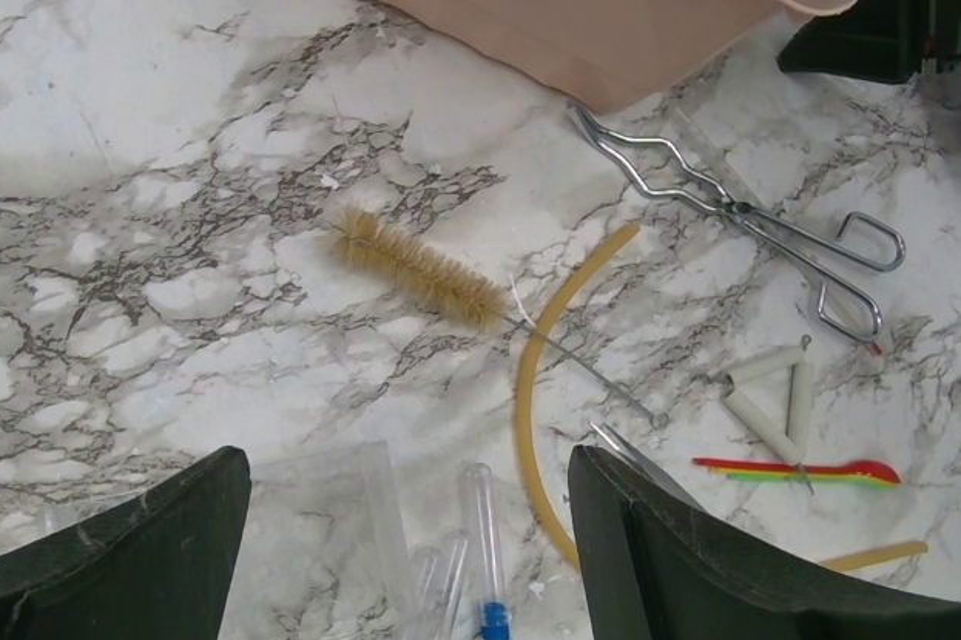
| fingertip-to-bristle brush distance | 17.0 cm |
